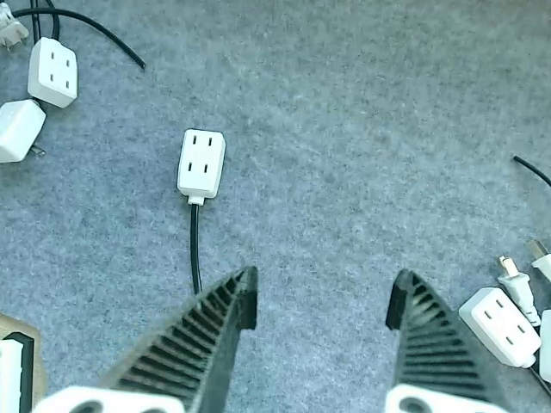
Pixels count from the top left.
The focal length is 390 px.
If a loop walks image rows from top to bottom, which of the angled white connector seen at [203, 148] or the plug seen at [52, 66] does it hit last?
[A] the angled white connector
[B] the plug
[A] the angled white connector

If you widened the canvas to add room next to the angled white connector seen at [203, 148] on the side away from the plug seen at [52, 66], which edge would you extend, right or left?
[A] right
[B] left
[A] right

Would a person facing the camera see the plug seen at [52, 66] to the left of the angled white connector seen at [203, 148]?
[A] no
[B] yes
[A] no

